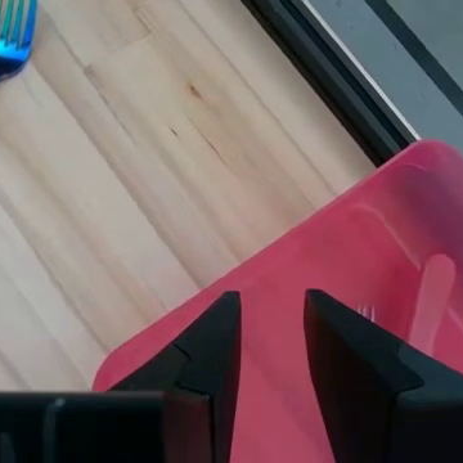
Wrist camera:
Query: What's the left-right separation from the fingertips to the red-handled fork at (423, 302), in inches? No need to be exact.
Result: Right by 4 inches.
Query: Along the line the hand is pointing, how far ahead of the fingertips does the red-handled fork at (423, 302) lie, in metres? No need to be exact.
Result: 0.10 metres.
